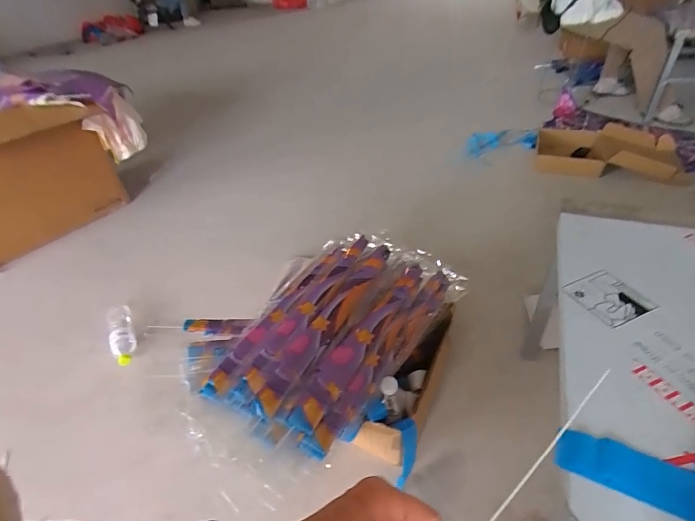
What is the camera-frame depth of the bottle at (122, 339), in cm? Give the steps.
Opposite edges: (114, 307), (126, 365)
Real size parallel to the image plane ≈ 18.0 cm
Size in pixels = √((126 − 114)² + (365 − 307)²) = 59 px
Focal length ≈ 390 px
Depth = focal length × real size ÷ size in pixels = 390 × 18.0 ÷ 59 = 119.0 cm
